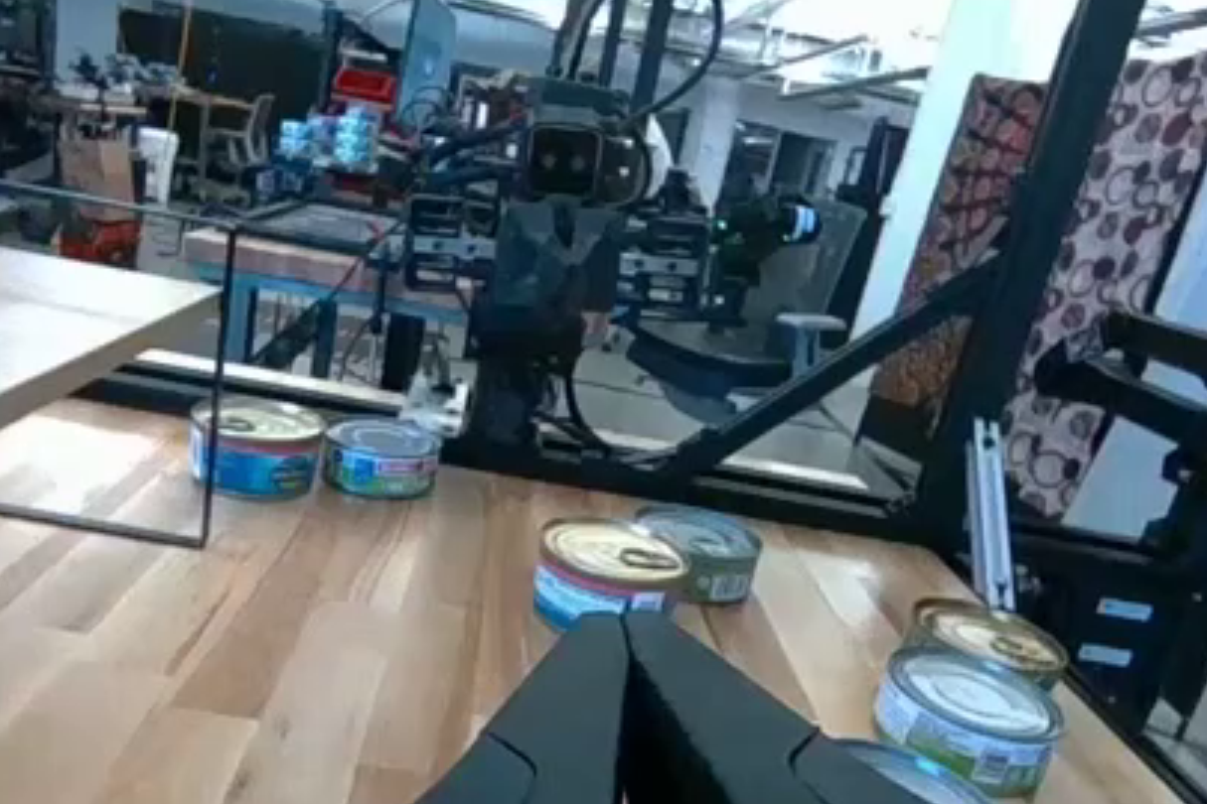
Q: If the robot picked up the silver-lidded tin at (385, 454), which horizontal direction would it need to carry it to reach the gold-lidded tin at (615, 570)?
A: right
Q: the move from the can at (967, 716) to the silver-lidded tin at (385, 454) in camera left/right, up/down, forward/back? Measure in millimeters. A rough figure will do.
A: 306 millimeters left, 131 millimeters up and 210 millimeters forward
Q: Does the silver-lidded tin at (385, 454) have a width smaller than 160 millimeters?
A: yes
